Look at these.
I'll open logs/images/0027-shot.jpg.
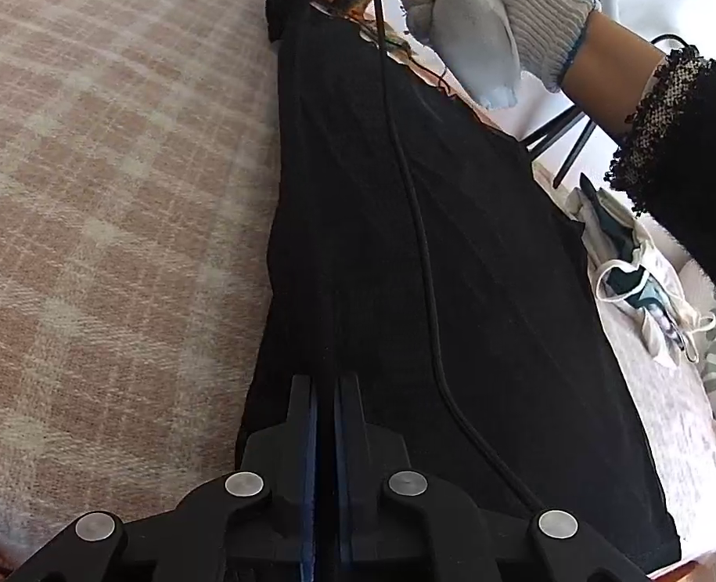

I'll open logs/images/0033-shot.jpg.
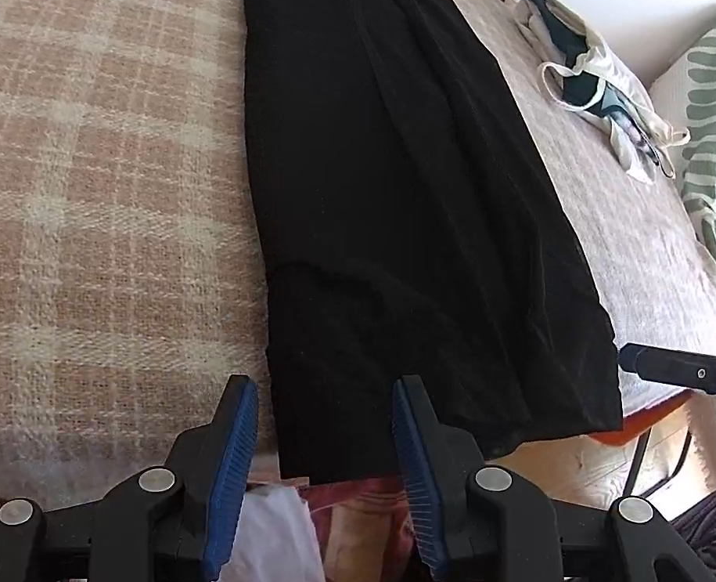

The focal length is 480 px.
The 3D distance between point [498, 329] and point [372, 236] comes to 2 in.
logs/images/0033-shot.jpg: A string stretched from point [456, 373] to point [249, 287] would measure 3 in.
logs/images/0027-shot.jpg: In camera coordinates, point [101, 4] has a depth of 8 in.
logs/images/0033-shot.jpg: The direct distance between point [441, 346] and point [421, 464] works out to 3 in.
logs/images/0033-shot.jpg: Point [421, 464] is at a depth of 3 in.
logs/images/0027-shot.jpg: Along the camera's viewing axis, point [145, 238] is 6 in out.
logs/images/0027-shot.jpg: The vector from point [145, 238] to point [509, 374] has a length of 7 in.
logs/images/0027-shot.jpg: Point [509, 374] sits 9 in from the camera.
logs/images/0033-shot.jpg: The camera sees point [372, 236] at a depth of 6 in.
